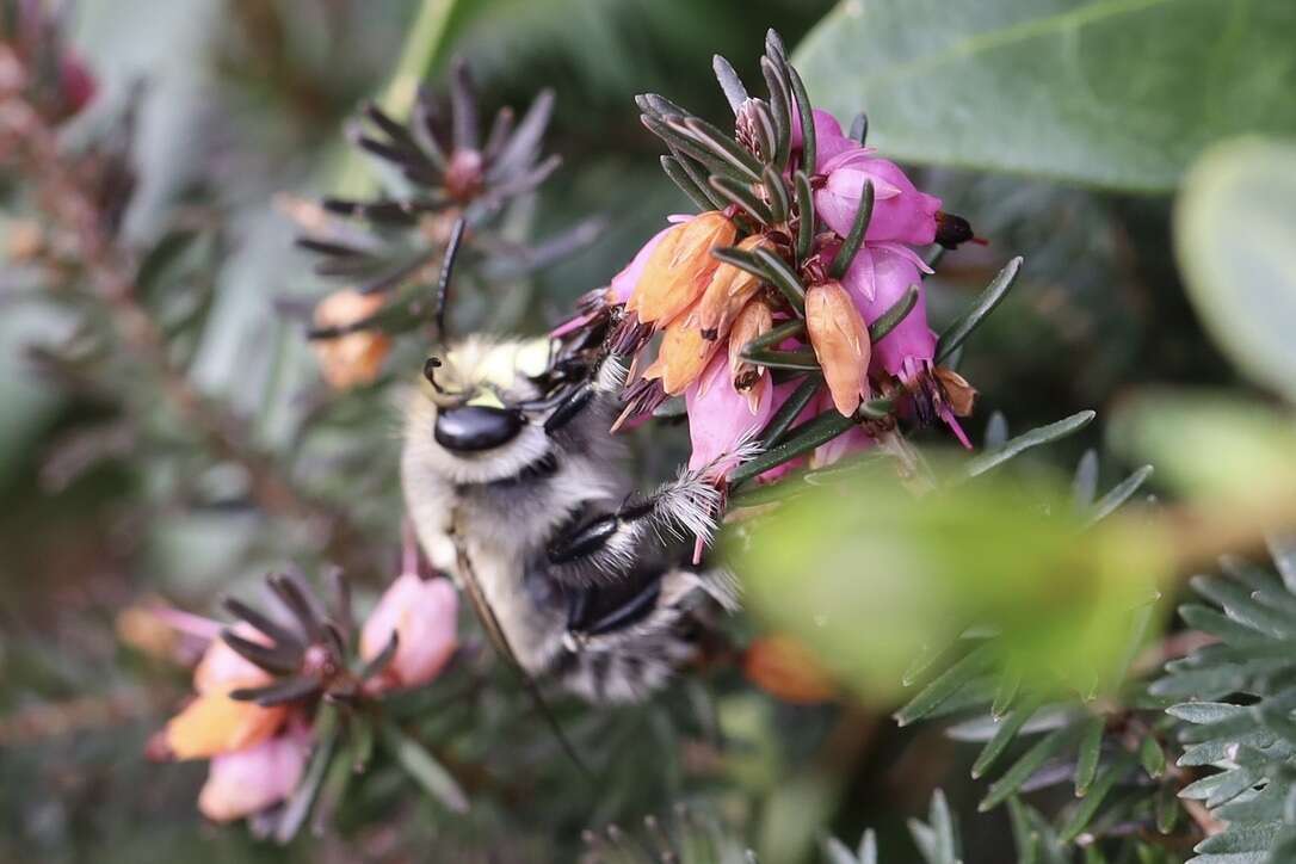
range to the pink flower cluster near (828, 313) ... 7 cm
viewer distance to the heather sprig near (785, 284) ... 8 cm
